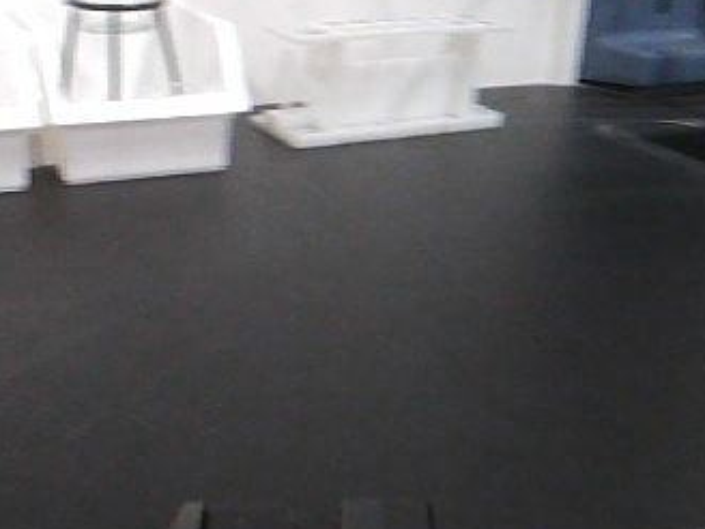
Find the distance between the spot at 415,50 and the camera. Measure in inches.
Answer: 38.5 inches.
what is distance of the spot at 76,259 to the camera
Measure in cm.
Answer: 67.1 centimeters.
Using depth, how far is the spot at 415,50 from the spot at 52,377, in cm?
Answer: 56.0 centimeters.
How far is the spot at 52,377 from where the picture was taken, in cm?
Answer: 52.2 centimeters.
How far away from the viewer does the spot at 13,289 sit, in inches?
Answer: 24.5 inches.
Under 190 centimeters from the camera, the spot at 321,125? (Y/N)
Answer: Y.
